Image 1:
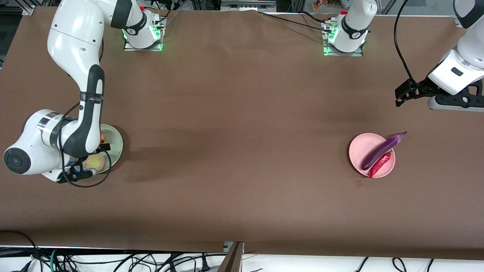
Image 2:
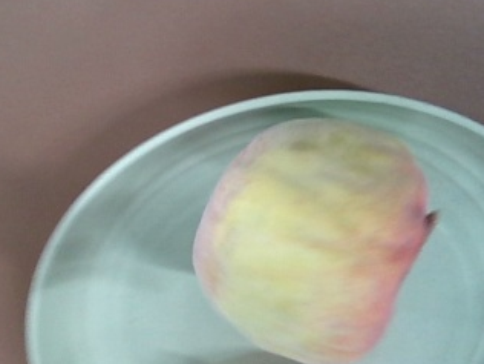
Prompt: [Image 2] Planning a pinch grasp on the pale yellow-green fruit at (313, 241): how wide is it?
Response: 2.5 inches

